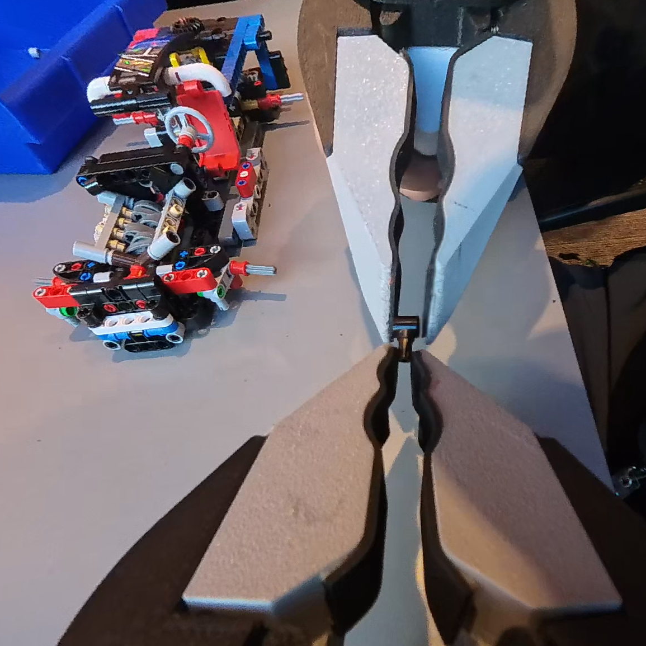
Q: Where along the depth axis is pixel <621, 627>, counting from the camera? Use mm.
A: 49 millimeters
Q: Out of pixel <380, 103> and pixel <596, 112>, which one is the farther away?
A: pixel <596, 112>
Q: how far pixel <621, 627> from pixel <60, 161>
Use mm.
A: 427 millimeters
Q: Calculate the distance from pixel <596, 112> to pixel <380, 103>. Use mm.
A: 187 millimeters
